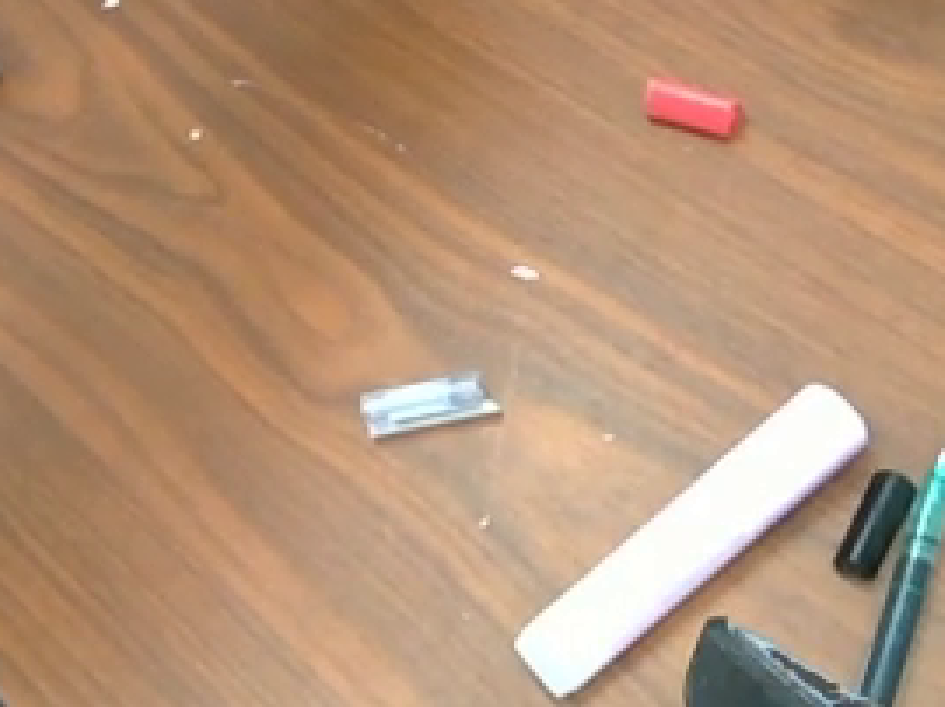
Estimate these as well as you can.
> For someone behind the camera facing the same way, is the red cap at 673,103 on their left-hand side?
No
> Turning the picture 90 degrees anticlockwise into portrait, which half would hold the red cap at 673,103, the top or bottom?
Top
